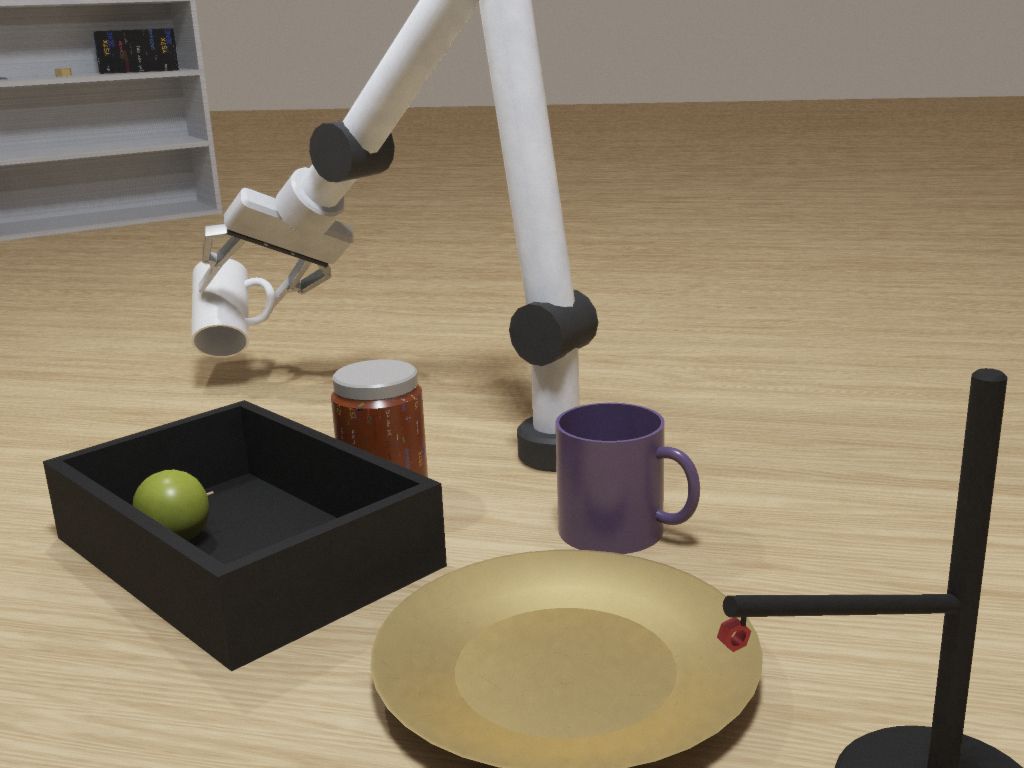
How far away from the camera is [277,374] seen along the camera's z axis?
135.9cm

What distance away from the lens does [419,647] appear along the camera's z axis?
73.4cm

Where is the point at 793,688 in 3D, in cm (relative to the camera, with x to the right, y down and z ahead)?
(18.6, 20.1, 69.5)

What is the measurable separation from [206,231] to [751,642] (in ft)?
2.546

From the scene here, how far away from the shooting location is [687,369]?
1317mm

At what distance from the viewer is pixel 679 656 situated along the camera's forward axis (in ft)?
2.379

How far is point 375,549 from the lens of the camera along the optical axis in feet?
2.651

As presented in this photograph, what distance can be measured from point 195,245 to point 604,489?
1562mm

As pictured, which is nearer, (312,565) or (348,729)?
(348,729)

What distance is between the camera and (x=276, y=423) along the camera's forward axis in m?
0.988

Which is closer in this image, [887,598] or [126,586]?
[887,598]

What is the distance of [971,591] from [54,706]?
578mm

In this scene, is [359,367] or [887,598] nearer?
[887,598]

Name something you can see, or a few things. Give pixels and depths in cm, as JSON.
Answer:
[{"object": "jar", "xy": [381, 411], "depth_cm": 92.6}]

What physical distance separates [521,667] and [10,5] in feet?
6.784

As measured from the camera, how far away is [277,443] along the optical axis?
996mm

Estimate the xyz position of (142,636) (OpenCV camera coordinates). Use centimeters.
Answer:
(-27.5, 18.8, 78.4)

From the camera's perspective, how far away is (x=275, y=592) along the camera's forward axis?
0.749m
